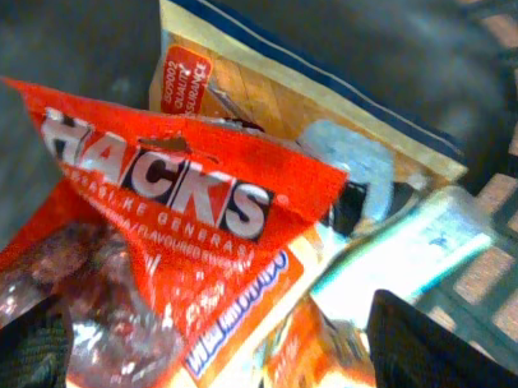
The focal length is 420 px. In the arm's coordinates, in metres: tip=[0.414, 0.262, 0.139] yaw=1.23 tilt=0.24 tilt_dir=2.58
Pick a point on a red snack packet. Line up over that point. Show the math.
Red snack packet: at (209, 194)
Where the gripper would land: (212, 231)
Gap right in the image ≈ -0.001 m
Gap up in the image ≈ 0.012 m
Image right, in the arm's axes = (cos(yaw), sin(yaw)) = (cos(1.23), sin(1.23)) = (0.334, 0.942)
Image up, in the arm's axes = (-sin(yaw), cos(yaw)) = (-0.942, 0.334)
Move = gap right × image right + gap up × image up = -0.001 × (0.334, 0.942) + 0.012 × (-0.942, 0.334) = (-0.012, 0.003) m
New position = tip + move = (0.414, 0.262) + (-0.012, 0.003) = (0.402, 0.265) m
Length of the move = √((-0.012)² + 0.003²) = 0.012 m
Already lined up (within 0.02 m)? 0.012 < 0.02, so yes
